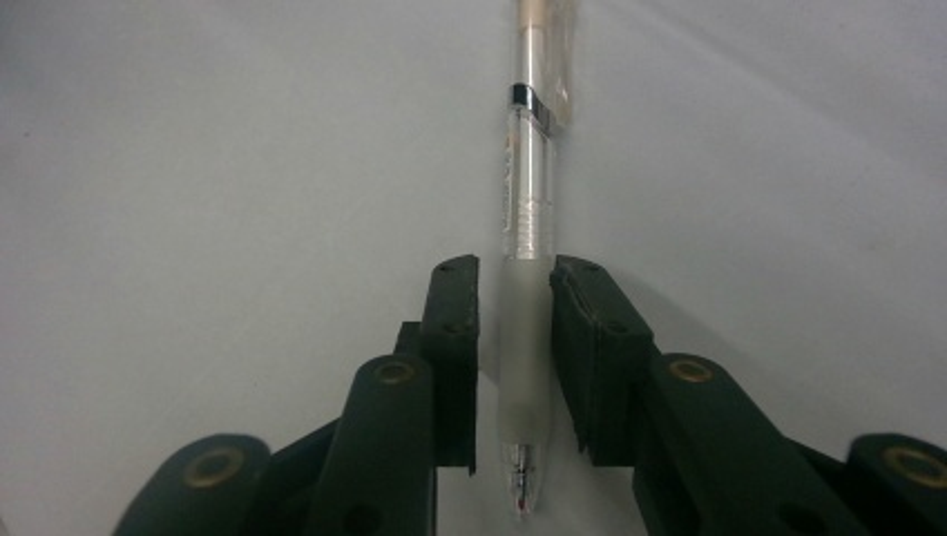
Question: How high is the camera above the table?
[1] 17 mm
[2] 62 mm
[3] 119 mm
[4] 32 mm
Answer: 3

